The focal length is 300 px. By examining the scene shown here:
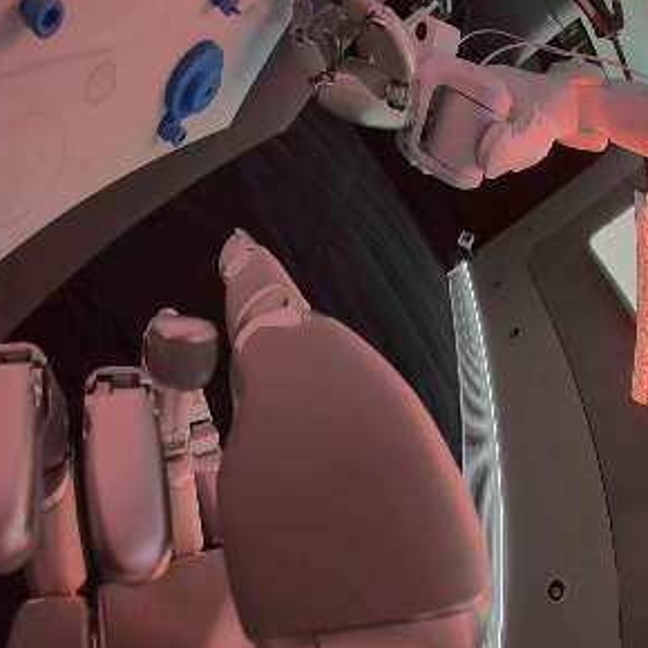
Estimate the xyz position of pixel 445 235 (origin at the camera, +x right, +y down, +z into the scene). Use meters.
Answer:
(1.364, -0.789, 3.255)

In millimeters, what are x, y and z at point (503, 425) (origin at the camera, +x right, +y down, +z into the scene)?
(1221, 492, 1819)

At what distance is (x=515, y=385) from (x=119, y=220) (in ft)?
7.639

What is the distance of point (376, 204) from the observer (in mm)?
2211

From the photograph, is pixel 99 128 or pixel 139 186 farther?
pixel 139 186

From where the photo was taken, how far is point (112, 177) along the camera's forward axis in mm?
204

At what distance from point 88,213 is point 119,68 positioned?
0.129 m

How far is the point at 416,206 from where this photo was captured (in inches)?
123.48

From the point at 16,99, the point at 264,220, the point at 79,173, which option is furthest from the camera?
the point at 264,220

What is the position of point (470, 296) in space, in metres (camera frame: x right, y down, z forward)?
(1.500, -0.250, 2.969)

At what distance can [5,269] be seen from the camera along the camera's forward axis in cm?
13.5

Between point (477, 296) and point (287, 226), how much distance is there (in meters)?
2.405

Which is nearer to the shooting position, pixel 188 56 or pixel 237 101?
pixel 188 56

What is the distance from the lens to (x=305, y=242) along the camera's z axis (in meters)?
1.232

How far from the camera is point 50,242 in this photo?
178 mm

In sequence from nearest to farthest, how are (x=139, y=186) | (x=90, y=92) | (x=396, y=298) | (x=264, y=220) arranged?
(x=90, y=92)
(x=139, y=186)
(x=264, y=220)
(x=396, y=298)

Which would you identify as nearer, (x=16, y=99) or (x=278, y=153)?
(x=16, y=99)

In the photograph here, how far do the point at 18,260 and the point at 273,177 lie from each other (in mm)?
1165

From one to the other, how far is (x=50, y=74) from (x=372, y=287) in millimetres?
1588

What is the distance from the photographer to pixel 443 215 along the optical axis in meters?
3.183

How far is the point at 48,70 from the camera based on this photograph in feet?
0.281

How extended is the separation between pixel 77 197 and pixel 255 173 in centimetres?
103.5

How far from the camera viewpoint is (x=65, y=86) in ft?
0.336
